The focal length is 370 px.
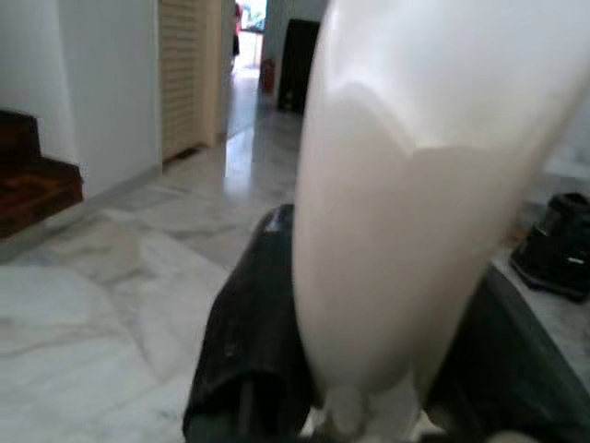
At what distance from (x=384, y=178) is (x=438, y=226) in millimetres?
12

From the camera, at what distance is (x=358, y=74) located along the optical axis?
6.3 cm

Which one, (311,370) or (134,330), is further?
(134,330)

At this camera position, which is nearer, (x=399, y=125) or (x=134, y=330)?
(x=399, y=125)

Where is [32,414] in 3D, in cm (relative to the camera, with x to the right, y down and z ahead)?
(-57.1, 43.2, 82.7)

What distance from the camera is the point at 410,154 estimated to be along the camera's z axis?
6.1 cm

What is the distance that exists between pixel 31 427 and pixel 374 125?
3.436 feet

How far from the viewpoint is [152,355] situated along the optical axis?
986mm

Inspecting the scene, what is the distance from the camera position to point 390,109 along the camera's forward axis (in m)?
0.06

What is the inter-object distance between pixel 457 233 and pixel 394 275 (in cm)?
1.4

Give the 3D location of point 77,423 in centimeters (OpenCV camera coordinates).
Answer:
(-47.1, 45.0, 82.3)

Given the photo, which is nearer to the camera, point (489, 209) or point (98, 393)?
point (489, 209)

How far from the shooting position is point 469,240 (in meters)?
0.06

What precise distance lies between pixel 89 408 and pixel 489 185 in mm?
1028

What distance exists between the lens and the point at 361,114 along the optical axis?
63 mm

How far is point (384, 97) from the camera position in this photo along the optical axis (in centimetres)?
6.1

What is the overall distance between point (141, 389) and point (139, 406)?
42 millimetres

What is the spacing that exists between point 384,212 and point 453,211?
1.1 cm

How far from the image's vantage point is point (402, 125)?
0.06 metres

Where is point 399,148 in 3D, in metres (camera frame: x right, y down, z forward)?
(0.018, -0.012, 0.061)

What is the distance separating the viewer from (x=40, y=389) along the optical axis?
873mm
